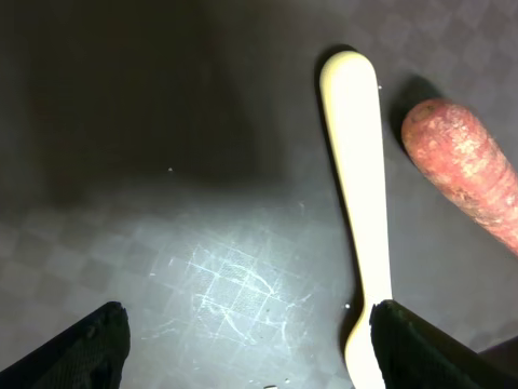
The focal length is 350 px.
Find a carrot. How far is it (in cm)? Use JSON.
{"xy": [452, 149], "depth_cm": 12.4}
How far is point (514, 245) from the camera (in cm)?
15.1
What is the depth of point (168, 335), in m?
0.15
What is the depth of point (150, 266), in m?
0.14
